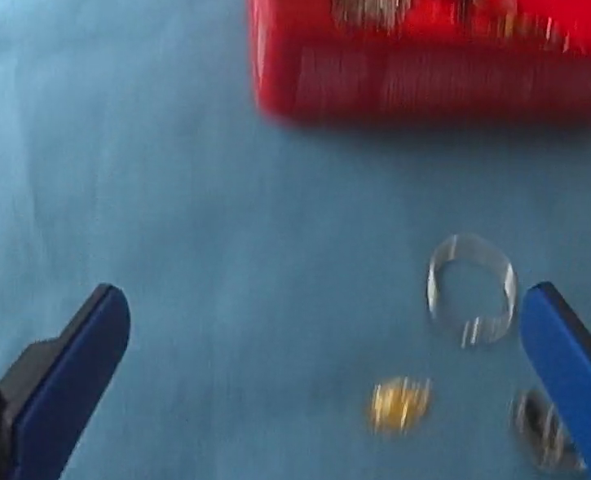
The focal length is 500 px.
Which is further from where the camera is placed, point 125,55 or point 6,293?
point 125,55

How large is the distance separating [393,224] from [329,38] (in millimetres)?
95

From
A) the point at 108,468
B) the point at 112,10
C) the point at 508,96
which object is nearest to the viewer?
the point at 108,468

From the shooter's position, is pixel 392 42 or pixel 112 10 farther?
pixel 112 10

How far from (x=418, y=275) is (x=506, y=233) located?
0.058 meters

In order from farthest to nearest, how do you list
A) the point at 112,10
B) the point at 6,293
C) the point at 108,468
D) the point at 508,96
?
the point at 112,10 > the point at 508,96 > the point at 6,293 > the point at 108,468

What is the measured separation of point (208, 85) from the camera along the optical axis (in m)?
0.272

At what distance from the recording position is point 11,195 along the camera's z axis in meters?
0.226

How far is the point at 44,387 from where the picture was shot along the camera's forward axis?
7.9 centimetres

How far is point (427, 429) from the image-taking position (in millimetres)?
201

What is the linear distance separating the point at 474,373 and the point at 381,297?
0.056 meters

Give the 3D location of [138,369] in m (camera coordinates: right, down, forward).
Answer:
(-0.065, 0.056, 0.200)

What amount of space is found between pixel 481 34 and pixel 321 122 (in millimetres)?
98

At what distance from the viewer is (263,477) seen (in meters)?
0.187

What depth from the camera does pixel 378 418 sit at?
0.651 ft

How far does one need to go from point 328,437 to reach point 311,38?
0.173 m

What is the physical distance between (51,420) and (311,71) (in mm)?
197

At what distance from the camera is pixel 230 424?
7.67 inches

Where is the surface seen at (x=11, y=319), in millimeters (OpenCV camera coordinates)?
(-128, 40, 200)

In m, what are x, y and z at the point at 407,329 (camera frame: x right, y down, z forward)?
(0.050, 0.041, 0.221)

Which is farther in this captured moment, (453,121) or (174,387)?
(453,121)

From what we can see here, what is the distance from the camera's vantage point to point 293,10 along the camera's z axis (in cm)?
30.9

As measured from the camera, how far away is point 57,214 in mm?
225
